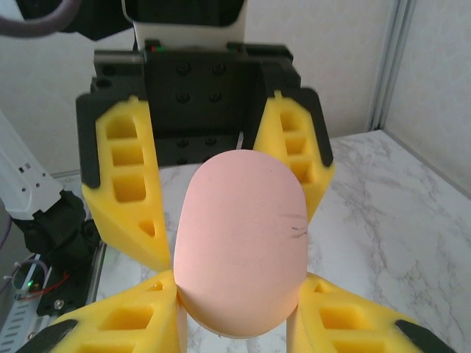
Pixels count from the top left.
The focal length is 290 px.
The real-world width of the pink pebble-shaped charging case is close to 4.0 centimeters.
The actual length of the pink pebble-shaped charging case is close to 5.7 centimeters.
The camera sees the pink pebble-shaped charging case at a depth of 8.3 centimeters.
